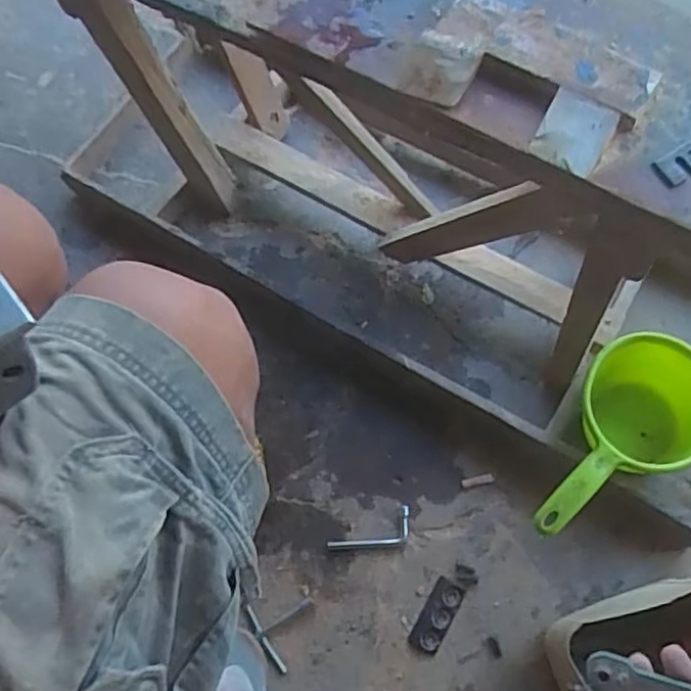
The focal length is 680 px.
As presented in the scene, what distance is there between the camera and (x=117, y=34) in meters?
0.683

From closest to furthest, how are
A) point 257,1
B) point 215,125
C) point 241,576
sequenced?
1. point 241,576
2. point 257,1
3. point 215,125

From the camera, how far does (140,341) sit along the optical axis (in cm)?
39.6

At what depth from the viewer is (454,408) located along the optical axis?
0.797 metres

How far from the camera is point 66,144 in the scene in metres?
1.076

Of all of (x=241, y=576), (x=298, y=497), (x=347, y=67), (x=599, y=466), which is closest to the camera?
(x=241, y=576)

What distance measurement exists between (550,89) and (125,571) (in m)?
0.400

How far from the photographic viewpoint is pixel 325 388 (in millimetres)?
873

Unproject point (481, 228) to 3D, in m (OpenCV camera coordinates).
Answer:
(0.139, -0.118, 0.675)

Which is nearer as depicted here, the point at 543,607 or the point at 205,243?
the point at 543,607

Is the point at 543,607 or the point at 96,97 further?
the point at 96,97

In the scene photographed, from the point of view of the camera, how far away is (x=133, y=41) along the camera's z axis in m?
0.690

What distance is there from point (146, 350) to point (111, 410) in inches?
1.50

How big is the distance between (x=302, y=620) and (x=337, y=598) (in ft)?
0.151

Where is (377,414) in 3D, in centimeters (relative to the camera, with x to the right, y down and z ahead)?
(4.3, 8.6, 84.2)

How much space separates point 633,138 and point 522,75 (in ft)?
0.294

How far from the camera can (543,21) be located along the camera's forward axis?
0.493m

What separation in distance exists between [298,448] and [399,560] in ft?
0.613

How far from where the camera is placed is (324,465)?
33.16 inches

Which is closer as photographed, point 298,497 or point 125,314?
point 125,314

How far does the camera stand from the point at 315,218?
3.133 feet

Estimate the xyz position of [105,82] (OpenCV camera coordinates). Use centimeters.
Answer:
(-36.7, -41.0, 113.2)

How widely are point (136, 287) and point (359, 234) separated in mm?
539
